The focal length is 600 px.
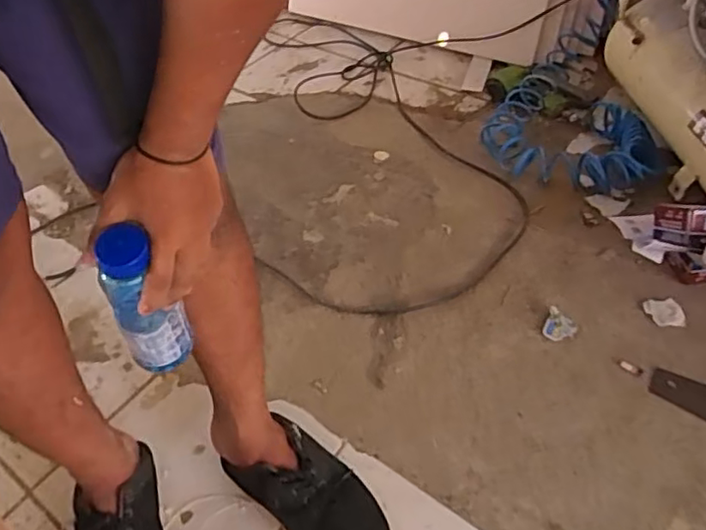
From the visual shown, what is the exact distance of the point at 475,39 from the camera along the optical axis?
1608 millimetres

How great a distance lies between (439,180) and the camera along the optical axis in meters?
1.272

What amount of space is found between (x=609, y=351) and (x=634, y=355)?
3.7 cm

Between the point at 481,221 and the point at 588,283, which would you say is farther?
the point at 481,221

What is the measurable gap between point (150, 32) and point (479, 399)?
0.713 meters

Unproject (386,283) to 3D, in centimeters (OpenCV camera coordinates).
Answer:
(6.2, 2.4, 109.9)

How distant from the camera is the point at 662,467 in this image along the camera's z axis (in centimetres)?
87.2

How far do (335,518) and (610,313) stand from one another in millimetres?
558

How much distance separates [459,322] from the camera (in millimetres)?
1045

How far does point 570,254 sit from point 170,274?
83.8 centimetres

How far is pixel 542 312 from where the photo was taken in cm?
104.1

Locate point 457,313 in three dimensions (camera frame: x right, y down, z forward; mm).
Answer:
(181, 75, 1056)

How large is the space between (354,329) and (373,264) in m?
0.145

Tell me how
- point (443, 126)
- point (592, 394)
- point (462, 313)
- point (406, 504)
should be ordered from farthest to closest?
point (443, 126) → point (462, 313) → point (592, 394) → point (406, 504)

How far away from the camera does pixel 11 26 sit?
0.439 m

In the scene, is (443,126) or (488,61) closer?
(443,126)

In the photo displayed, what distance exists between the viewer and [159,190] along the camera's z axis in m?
0.478

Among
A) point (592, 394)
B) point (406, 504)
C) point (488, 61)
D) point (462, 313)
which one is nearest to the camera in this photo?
point (406, 504)

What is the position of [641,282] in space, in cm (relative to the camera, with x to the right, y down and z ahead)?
(51.3, 2.3, 107.8)

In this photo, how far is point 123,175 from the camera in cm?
48.3

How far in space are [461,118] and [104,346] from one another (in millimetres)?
918

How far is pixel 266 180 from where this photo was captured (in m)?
1.304
